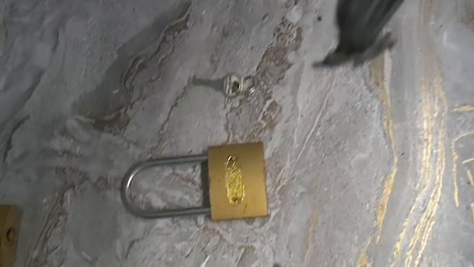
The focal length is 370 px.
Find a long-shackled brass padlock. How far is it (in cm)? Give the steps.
Location: (234, 161)
Edges: (121, 190), (264, 179)
Span in pixels = sqrt((264 - 121)^2 + (190 - 179)^2) = 143 px
True span: about 12.0 cm
Depth = focal length * true span / span in pixels = 370 * 12.0 / 143 = 31.0 cm
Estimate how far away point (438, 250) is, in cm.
29.8
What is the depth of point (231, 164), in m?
0.296
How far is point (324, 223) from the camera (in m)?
0.303
